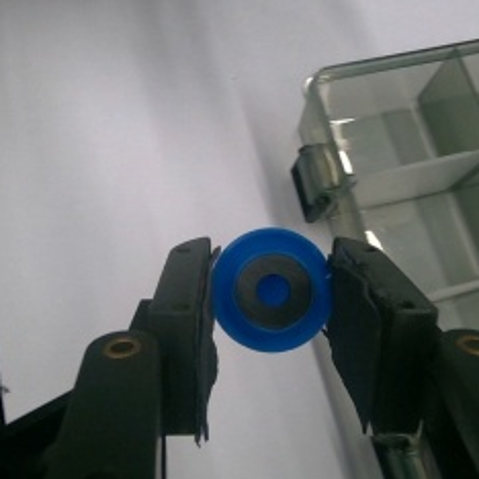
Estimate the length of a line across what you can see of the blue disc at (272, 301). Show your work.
Real size ≈ 2.5 cm
Edge pixels: (272, 230), (272, 351)
Apparent size = 351 − 230 = 121 px
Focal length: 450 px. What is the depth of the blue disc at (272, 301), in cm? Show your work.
Distance = focal length × real size / apparent size = 450 × 2.5 / 121 = 9.3 cm
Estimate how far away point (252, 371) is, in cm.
18.6
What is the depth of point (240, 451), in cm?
17.7
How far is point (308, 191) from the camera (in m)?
0.183
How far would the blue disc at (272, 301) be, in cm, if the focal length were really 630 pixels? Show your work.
Distance = focal length × real size / apparent size = 630 × 2.5 / 121 = 13.0 cm
